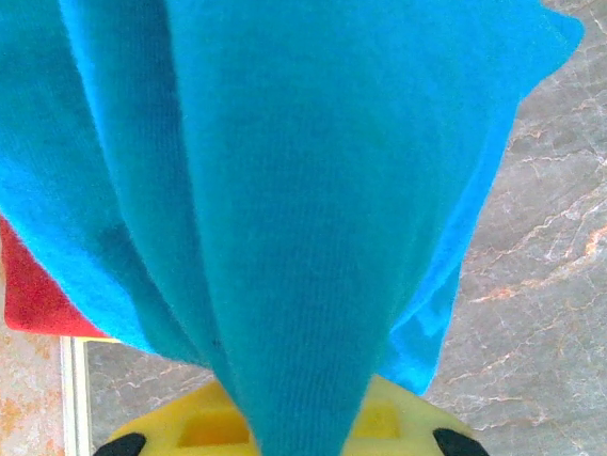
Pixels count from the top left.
The estimated depth of the surface at <558, 304> from the camera is 33.1cm.
The estimated depth of the surface at <92, 378> from the camera is 39.8cm.
The estimated depth of the surface at <8, 279> from the camera is 31.0cm.
The estimated depth of the surface at <483, 419> from the camera is 33.7cm.
The estimated depth of the surface at <562, 378> from the camera is 32.9cm.
The estimated depth of the surface at <174, 188> from the camera is 6.1cm.
